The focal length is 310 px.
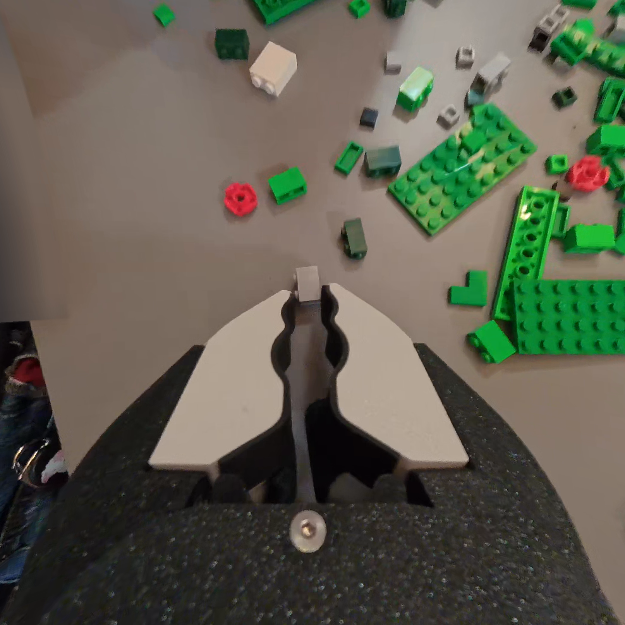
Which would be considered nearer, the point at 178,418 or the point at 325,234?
the point at 178,418

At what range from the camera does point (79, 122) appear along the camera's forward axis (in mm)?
169

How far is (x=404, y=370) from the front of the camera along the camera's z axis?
0.086 metres

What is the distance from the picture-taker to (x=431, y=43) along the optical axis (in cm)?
16.6

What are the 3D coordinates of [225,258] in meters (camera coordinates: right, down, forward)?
(-0.043, -0.026, 0.154)

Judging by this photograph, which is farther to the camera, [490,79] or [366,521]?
[490,79]

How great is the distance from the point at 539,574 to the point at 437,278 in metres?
0.117

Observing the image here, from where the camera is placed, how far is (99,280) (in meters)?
0.155

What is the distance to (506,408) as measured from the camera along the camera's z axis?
0.450ft

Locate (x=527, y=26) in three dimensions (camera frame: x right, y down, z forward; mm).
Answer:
(112, -148, 164)

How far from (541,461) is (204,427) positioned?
0.143 m

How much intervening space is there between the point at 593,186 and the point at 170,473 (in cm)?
20.0

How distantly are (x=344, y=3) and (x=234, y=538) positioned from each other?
240 mm

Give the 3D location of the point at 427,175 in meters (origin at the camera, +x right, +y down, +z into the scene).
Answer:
(0.055, -0.066, 0.151)

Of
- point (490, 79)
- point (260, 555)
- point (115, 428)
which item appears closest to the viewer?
point (260, 555)

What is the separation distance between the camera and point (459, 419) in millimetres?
72

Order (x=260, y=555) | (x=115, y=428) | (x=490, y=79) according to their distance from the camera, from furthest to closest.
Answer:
(x=490, y=79), (x=115, y=428), (x=260, y=555)

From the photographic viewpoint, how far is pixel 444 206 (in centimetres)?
14.9

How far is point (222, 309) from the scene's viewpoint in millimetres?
150

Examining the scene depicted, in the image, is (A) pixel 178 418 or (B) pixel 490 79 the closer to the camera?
(A) pixel 178 418

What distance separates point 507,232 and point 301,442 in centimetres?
13.7

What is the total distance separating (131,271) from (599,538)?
239mm

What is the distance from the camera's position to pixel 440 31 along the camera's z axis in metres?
0.167
